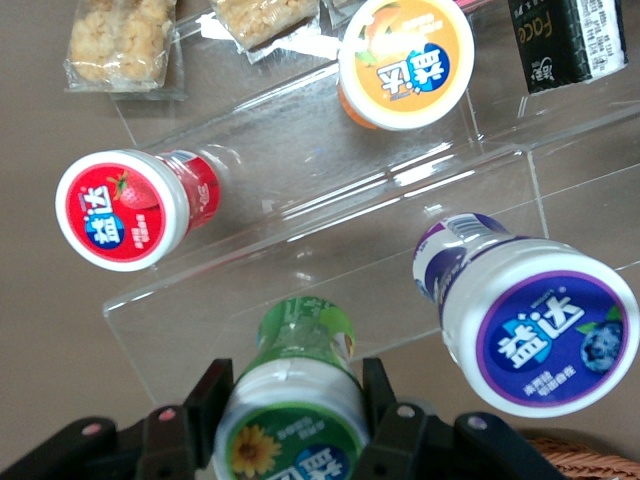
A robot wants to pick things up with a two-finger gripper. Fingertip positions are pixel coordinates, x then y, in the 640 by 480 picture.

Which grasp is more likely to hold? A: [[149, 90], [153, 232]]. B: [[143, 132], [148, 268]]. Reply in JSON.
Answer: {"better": "B", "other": "finger_hits_object"}

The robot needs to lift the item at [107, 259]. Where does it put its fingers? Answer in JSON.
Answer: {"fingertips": [[117, 131], [175, 271]]}

